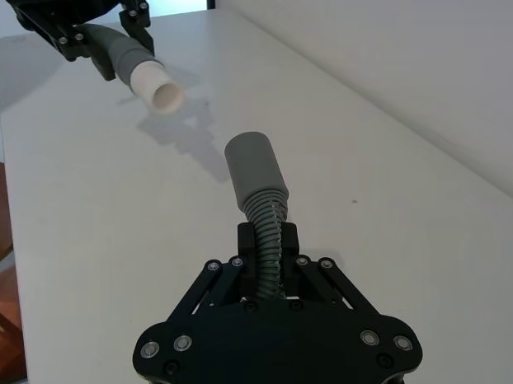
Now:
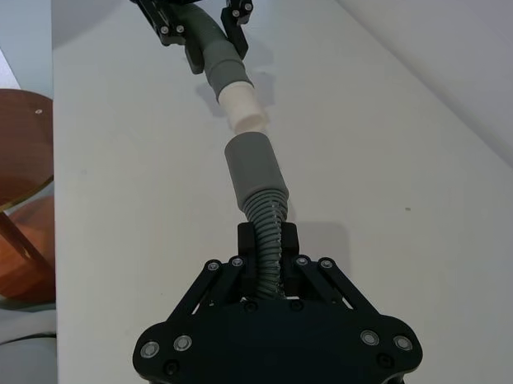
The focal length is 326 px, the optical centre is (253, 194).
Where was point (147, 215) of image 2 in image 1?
[110, 249]
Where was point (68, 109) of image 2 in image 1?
[20, 165]
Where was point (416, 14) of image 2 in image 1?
[332, 30]
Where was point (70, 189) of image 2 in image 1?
[30, 239]
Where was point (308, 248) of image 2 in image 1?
hidden
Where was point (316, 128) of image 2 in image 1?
hidden
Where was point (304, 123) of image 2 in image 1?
hidden
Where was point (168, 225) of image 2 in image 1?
[132, 254]
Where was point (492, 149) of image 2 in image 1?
[419, 133]
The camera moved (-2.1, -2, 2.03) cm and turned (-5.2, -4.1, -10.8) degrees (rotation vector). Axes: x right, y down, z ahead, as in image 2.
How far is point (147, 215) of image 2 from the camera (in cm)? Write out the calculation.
In image 1: (110, 249)
Lens distortion: small
Without the rotation = (110, 249) rotated by (5.2, 4.1, 10.8) degrees = (133, 193)
Parallax in y = 193 - 215 = -22 px
Pixels from centre = 193 - 194 = -1 px
Depth = (focal length · move down - pixels from centre · move ahead) / parallax = (326 · (-2) - (-1) · 2.03) / (-22) = (-652 - (-2.03)) / (-22) = -649.97 / (-22) = 29.5 cm
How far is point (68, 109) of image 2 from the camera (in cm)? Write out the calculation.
In image 1: (20, 165)
Lens distortion: small
Without the rotation = (20, 165) rotated by (5.2, 4.1, 10.8) degrees = (62, 97)
Parallax in y = 97 - 109 = -12 px
Pixels from centre = 97 - 194 = -97 px
Depth = (focal length · move down - pixels from centre · move ahead) / parallax = (326 · (-2) - (-97) · 2.03) / (-12) = (-652 - (-196.91)) / (-12) = -455.09 / (-12) = 37.9 cm
